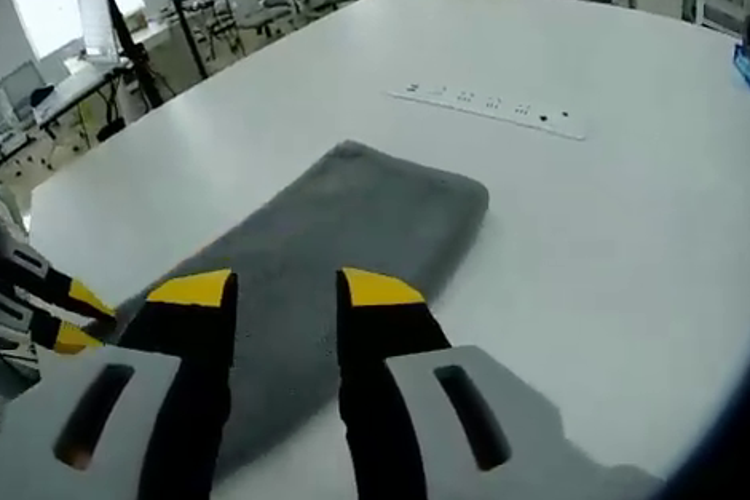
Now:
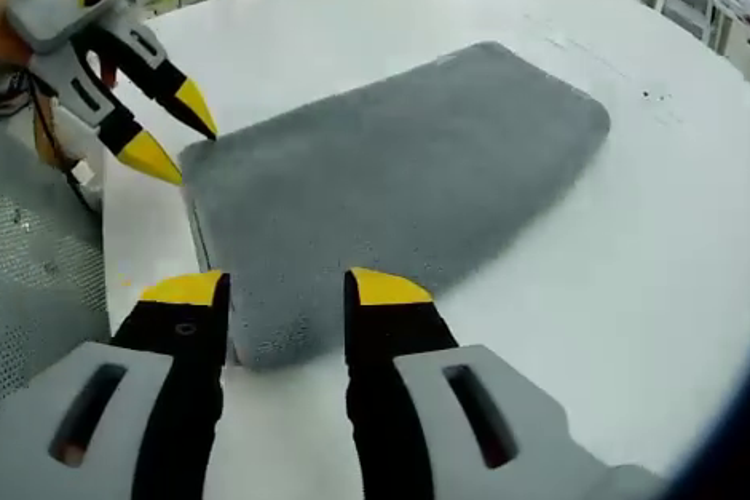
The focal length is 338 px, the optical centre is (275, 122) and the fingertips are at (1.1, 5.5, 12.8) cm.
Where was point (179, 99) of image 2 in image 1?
[73, 297]
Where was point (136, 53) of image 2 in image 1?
[26, 269]
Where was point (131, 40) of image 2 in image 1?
[19, 259]
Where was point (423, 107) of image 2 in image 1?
[291, 237]
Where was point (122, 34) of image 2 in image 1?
[10, 256]
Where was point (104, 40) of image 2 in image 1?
out of view
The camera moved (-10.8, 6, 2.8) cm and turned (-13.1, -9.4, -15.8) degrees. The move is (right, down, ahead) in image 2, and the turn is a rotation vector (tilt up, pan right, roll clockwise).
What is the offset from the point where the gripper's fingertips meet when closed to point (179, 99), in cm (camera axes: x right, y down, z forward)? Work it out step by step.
In image 1: (73, 297)
Lens distortion: too large to triangulate
Depth: about 24.1 cm
Right of the camera: about -7.1 cm
Down from the camera: about -1.7 cm
Offset = (right, down, depth) - fingertips = (-7.1, -1.7, 24.1) - (1.1, 5.5, 12.8) = (-8.2, -7.2, 11.3) cm
Between the fingers? no
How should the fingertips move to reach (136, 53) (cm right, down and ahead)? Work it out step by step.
In image 1: (26, 269)
Lens distortion: too large to triangulate
Depth: about 22.7 cm
Right of the camera: about -10.1 cm
Down from the camera: about -5.0 cm
Offset = (right, down, depth) - fingertips = (-10.1, -5.0, 22.7) - (1.1, 5.5, 12.8) = (-11.2, -10.5, 9.9) cm
Between the fingers? no
